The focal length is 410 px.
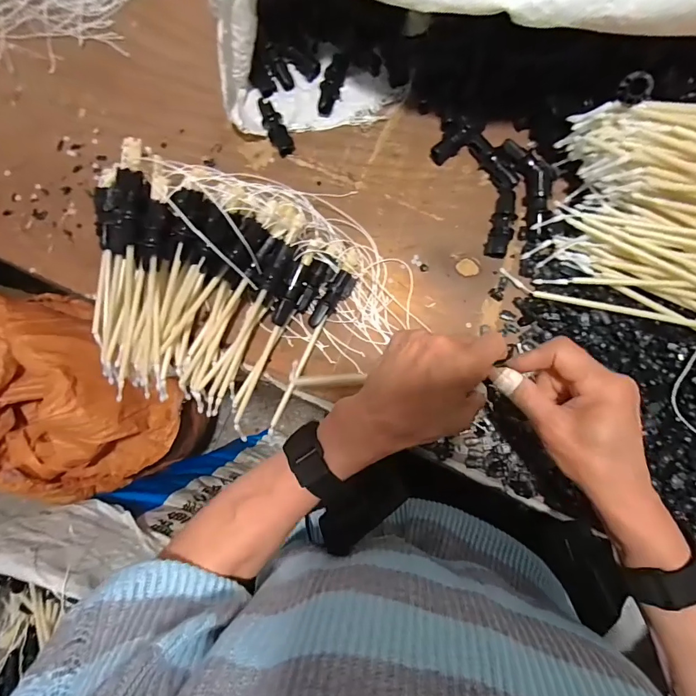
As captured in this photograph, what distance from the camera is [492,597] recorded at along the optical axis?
25.0 cm

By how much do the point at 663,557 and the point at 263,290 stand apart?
1.197 feet

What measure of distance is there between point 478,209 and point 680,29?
0.193 meters

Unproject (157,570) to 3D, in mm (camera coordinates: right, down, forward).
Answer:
(-123, 143, 263)

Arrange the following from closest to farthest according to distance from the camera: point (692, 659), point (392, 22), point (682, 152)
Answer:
point (692, 659), point (682, 152), point (392, 22)

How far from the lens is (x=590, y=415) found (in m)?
0.264

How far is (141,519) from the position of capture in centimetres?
61.3

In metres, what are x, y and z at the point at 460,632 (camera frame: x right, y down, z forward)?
(0.058, 0.146, 0.211)

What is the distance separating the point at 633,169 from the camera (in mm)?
356

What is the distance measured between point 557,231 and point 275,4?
383 millimetres

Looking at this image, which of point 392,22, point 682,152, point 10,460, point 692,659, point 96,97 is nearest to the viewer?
point 692,659

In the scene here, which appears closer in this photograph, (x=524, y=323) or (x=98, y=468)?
(x=524, y=323)

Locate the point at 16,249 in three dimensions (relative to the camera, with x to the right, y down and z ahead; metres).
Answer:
(-0.398, -0.118, 0.491)

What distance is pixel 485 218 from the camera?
0.433 m

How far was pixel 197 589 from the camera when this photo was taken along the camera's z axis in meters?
0.264

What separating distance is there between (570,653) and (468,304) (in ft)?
0.971

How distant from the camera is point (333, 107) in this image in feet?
1.540

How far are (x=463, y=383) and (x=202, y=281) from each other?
290 mm

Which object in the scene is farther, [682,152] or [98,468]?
[98,468]

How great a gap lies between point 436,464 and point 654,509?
0.175 metres

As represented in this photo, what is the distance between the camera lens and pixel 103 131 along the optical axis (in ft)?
1.643

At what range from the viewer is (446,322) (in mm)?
427

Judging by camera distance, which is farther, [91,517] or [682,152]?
[91,517]
